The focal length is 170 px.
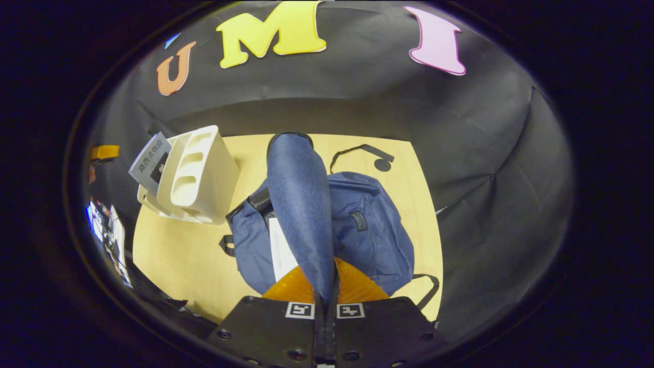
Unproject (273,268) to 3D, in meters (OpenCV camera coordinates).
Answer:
(-0.103, 0.163, 0.317)

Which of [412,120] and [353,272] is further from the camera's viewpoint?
[412,120]

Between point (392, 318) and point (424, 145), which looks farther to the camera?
point (424, 145)

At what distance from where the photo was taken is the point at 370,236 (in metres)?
0.335

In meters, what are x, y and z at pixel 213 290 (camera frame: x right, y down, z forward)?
(-0.289, 0.271, 0.308)

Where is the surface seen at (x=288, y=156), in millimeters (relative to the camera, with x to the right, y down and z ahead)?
(-27, -39, 128)

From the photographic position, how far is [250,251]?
33.1 cm

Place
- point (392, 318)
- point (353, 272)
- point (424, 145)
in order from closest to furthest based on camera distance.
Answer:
point (392, 318)
point (353, 272)
point (424, 145)

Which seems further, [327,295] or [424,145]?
[424,145]

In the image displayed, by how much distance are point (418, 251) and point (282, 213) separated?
388mm

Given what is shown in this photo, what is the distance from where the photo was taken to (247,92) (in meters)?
0.395

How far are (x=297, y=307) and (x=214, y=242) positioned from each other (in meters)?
0.431

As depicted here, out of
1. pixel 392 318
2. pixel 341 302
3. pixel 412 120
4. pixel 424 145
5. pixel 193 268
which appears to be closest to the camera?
pixel 392 318

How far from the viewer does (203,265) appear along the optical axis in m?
0.345

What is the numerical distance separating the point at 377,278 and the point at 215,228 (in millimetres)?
437

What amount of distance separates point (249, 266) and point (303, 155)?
31.3 centimetres

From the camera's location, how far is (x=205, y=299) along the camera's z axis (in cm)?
28.8

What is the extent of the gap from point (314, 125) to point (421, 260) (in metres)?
0.577

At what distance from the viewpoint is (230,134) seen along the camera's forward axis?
1.926 ft

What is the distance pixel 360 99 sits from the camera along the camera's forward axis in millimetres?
405

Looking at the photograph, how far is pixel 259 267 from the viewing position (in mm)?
319

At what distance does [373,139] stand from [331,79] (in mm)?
301

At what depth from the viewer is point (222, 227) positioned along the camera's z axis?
40.4 cm
